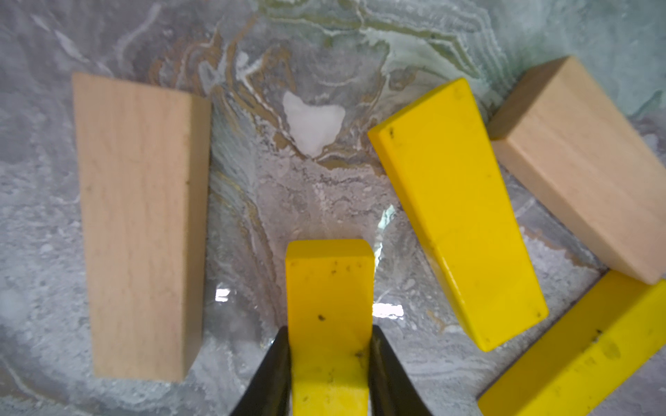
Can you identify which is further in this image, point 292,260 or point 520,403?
point 520,403

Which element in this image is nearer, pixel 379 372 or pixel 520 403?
pixel 379 372

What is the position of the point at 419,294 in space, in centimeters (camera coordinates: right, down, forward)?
(3.8, 3.6, 9.9)

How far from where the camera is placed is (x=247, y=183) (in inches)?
3.24

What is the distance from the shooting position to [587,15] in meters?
0.080

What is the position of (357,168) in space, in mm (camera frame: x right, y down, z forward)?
(10, -12, 85)

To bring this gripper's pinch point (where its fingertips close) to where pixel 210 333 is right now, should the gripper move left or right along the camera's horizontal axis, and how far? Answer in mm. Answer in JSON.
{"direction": "left", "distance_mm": 49}

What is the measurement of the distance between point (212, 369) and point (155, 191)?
0.248 feet

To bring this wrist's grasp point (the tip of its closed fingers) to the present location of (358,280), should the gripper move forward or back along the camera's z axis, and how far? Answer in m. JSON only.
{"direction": "back", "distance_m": 0.018}

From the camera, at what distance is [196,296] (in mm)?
83

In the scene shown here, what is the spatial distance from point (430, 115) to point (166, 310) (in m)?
0.099

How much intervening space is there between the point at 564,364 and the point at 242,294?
13.8 centimetres

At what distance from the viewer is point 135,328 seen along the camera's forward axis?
2.95 inches

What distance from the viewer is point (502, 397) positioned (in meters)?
0.108

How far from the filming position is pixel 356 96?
0.079m

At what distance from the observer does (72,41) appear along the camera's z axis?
0.069 meters

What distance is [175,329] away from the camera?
0.250ft

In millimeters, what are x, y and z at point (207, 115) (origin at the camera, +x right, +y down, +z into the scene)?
(-38, -26, 73)

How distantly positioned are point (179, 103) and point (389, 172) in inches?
2.53

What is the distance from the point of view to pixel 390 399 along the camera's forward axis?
0.199ft

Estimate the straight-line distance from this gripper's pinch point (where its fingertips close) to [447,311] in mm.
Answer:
52

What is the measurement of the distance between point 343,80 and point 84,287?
0.117 m

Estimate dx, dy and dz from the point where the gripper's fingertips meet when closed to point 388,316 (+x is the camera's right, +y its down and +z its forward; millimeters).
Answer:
(25, -5, 5)

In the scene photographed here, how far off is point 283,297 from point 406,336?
0.186 ft

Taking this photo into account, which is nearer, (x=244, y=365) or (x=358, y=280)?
(x=358, y=280)
